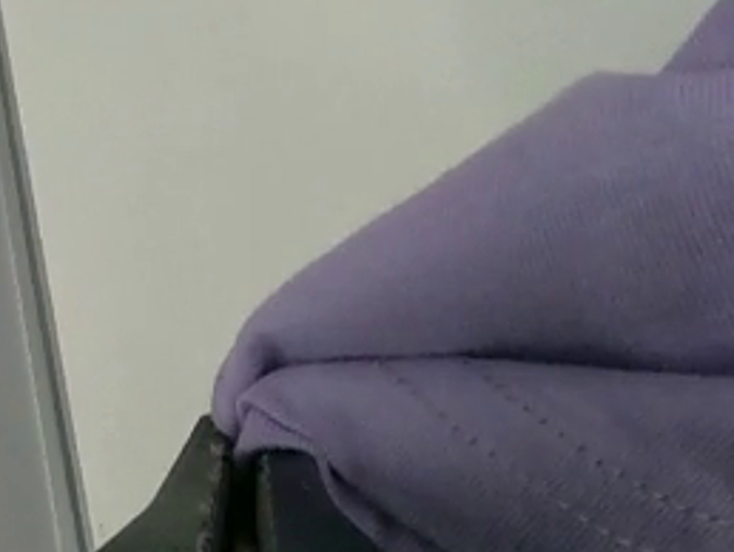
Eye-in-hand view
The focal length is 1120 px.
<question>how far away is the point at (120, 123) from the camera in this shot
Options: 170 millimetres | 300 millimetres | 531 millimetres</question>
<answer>531 millimetres</answer>
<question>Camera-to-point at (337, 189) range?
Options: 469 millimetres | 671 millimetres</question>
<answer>469 millimetres</answer>
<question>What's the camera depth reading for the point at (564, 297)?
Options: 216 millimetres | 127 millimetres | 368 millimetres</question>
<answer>127 millimetres</answer>
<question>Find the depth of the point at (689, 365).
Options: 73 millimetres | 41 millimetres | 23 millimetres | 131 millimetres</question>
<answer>131 millimetres</answer>
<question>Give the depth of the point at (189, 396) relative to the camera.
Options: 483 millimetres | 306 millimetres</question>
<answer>483 millimetres</answer>
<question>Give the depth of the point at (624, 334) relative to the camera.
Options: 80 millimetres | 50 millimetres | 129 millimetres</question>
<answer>129 millimetres</answer>
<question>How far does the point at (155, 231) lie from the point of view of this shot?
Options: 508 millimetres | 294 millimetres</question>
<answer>508 millimetres</answer>
